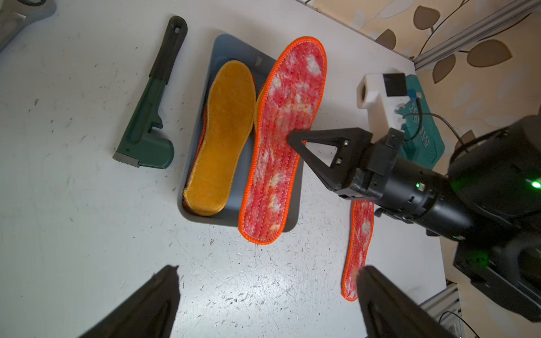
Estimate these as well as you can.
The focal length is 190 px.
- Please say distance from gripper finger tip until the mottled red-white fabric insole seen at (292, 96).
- approx. 197 millimeters
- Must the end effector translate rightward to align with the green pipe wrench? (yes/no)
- no
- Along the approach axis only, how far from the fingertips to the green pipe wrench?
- approx. 163 millimeters
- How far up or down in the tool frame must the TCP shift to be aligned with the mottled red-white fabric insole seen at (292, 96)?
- 56 millimeters up
